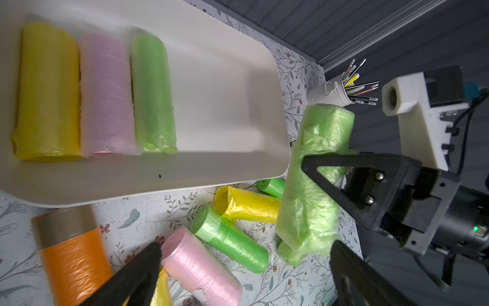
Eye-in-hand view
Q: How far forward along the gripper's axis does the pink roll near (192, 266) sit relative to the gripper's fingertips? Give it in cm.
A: 7.3 cm
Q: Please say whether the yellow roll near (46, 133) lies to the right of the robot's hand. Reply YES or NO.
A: NO
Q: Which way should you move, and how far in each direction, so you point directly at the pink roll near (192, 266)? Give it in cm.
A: 6.6 cm to the left / 13.2 cm down
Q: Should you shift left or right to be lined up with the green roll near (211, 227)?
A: left
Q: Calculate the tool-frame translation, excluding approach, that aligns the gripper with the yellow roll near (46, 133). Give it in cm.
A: 18.8 cm to the left / 3.0 cm up
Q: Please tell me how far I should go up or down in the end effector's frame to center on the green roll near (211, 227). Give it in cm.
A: 11.6 cm down
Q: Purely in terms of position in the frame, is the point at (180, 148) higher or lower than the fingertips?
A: higher
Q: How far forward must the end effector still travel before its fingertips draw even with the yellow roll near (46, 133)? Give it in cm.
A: 9.1 cm
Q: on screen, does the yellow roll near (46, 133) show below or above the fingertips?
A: above
